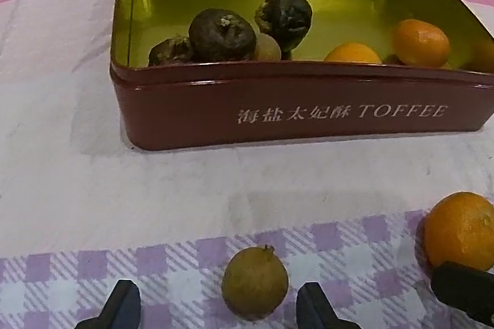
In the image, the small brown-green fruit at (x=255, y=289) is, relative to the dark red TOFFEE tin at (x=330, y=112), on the left.
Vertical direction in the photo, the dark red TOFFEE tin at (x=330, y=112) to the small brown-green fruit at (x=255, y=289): down.
